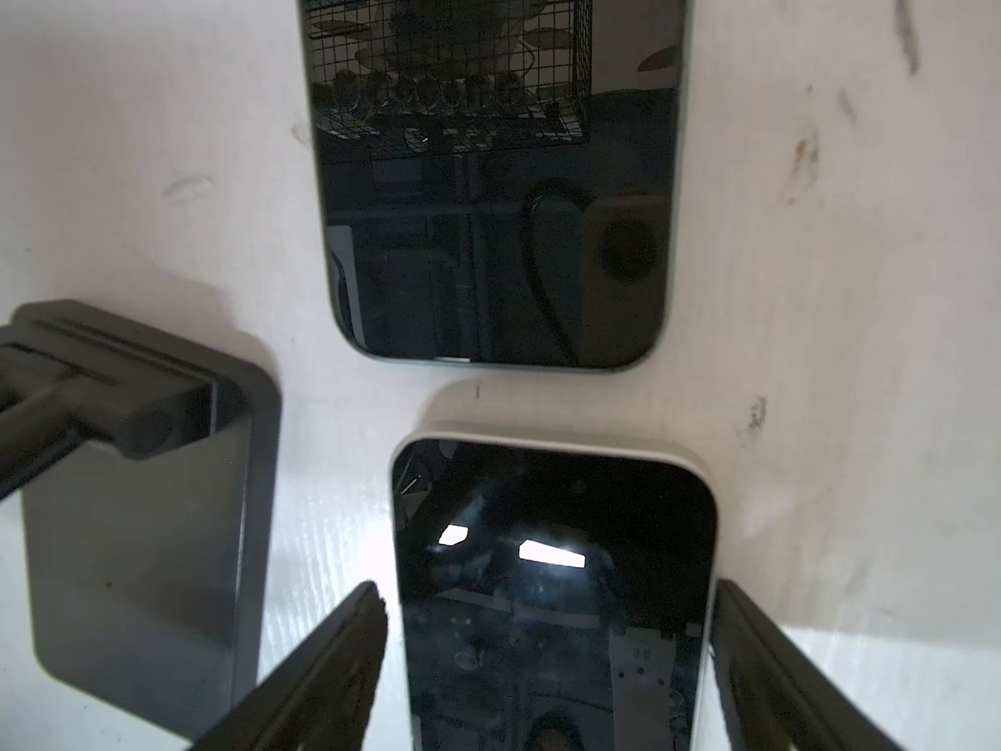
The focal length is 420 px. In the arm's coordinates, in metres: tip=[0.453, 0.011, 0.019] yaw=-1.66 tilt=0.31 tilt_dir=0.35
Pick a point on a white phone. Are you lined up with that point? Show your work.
White phone: at (550, 494)
Going straight down, the gripper lands at: (544, 607)
Error right in the image ~ 0.002 m
Error up in the image ~ 0.026 m
Image right, in the arm's axes = (cos(yaw), sin(yaw)) = (cos(-1.66), sin(-1.66)) = (-0.089, -0.996)
Image up, in the arm's axes = (-sin(yaw), cos(yaw)) = (0.996, -0.089)
Move = error right * image right + error up * image up = 0.002 * (-0.089, -0.996) + 0.026 * (0.996, -0.089) = (0.026, -0.004) m
Target = tip + move = (0.453, 0.011) + (0.026, -0.004) = (0.479, 0.007) m
Length of the move = sqrt(0.026**2 + (-0.004)**2) = 0.026 m
Lined up (within 0.02 m)? 0.026 >= 0.02, so no
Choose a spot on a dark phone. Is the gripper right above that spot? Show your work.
Dark phone: at (497, 195)
Going straight down, the gripper lands at: (544, 607)
Error right in the image ~ -0.009 m
Error up in the image ~ 0.082 m
Image right, in the arm's axes = (cos(yaw), sin(yaw)) = (cos(-1.66), sin(-1.66)) = (-0.089, -0.996)
Image up, in the arm's axes = (-sin(yaw), cos(yaw)) = (0.996, -0.089)
Move = error right * image right + error up * image up = -0.009 * (-0.089, -0.996) + 0.082 * (0.996, -0.089) = (0.082, 0.002) m
Target = tip + move = (0.453, 0.011) + (0.082, 0.002) = (0.535, 0.013) m
Length of the move = sqrt(0.082**2 + 0.002**2) = 0.082 m
Lined up (within 0.02 m)? 0.082 >= 0.02, so no
